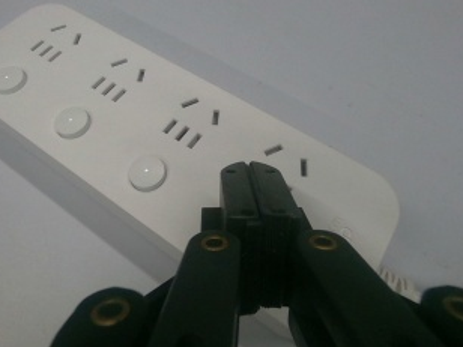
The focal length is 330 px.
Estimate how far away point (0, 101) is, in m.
0.149
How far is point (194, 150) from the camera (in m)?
0.134
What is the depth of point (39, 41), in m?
0.166
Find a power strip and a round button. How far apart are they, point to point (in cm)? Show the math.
Power strip: at (140, 128), depth ≈ 14.0 cm
Round button: at (149, 170), depth ≈ 12.9 cm
Offset in the image plane ≈ 1.9 cm
Depth offset = 14.0 − 12.9 = 1.1 cm
Total distance = √(offset in the image plane² + depth offset²) = √(1.9² + 1.1²) = 2.2 cm
